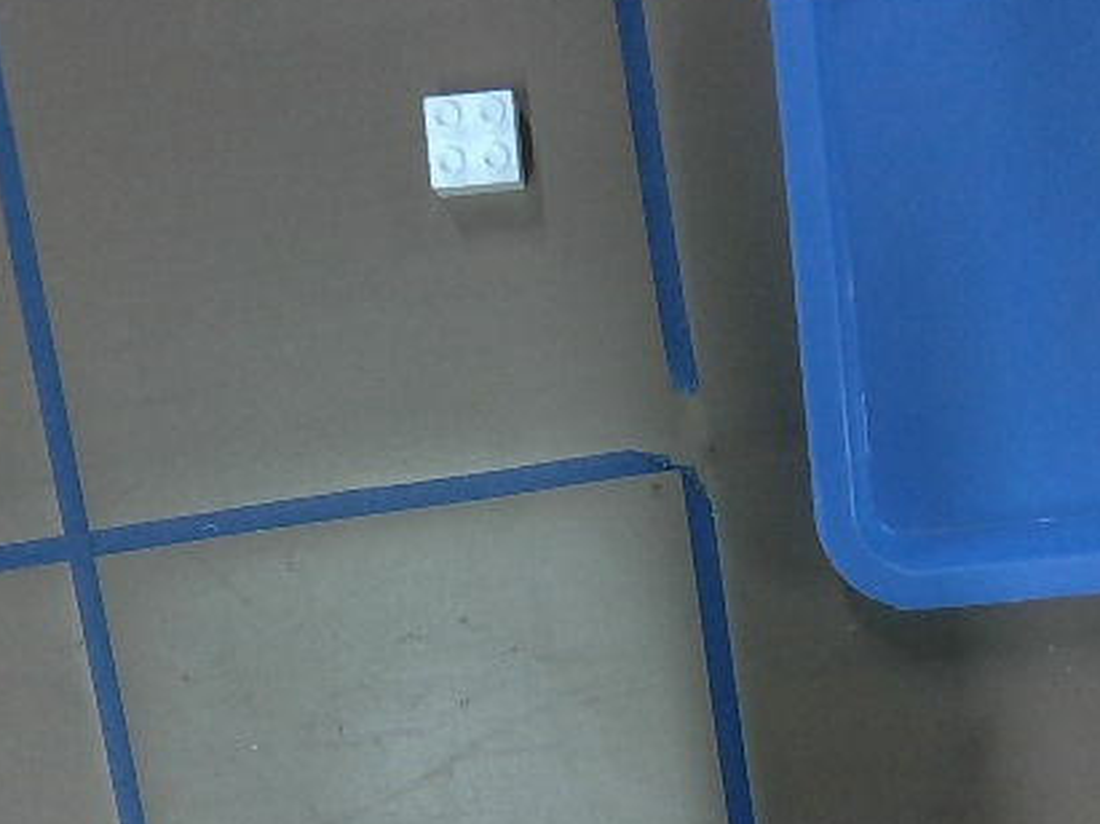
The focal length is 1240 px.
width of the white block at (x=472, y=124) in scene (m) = 0.033
